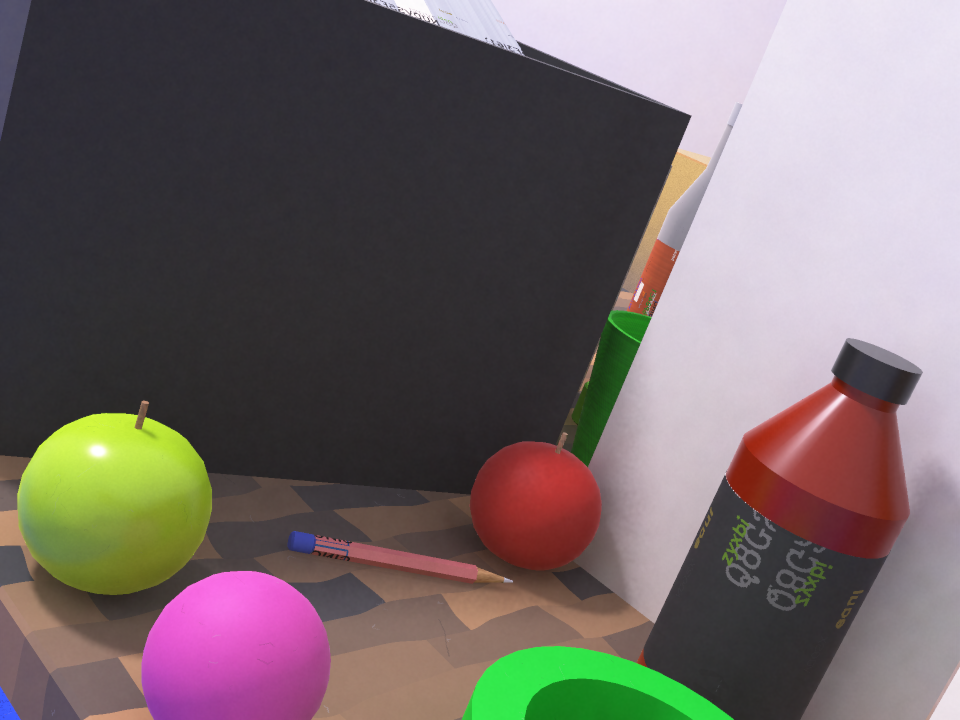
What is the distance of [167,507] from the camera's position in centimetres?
37.4

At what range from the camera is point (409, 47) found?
45.8 centimetres

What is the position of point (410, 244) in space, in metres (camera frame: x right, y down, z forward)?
(-0.032, -0.052, 0.500)

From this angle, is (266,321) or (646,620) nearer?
(266,321)

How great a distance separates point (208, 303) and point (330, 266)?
55 mm

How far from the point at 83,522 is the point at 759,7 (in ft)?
8.785

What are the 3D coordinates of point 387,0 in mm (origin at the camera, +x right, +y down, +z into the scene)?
(-47, -182, 559)

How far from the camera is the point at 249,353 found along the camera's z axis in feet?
1.598

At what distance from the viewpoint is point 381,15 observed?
1.467 feet

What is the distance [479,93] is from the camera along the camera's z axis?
1.582ft

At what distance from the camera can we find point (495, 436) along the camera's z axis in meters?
0.572

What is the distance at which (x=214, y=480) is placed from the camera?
1.639 feet

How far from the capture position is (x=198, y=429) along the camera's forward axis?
1.615 ft

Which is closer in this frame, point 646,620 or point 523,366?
point 646,620

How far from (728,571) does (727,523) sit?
18 mm

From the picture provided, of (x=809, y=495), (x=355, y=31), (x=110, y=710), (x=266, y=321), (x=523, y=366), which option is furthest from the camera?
(x=523, y=366)

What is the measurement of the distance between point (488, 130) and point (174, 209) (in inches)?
5.60
